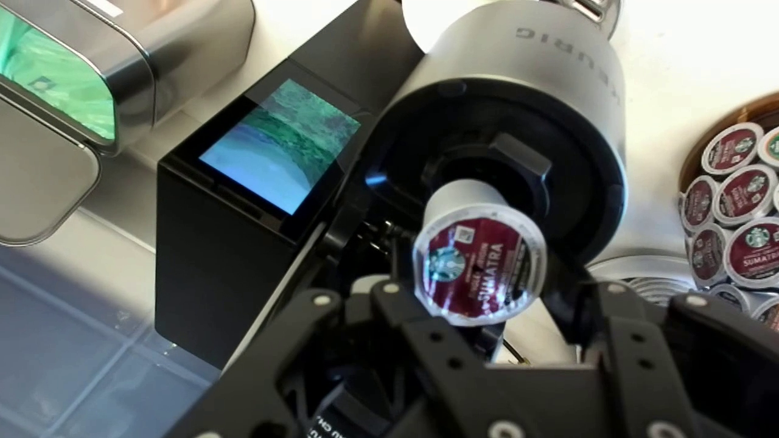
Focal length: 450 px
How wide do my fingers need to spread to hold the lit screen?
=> Looks like 0.056 m.
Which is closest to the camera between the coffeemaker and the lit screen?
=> Should be the coffeemaker.
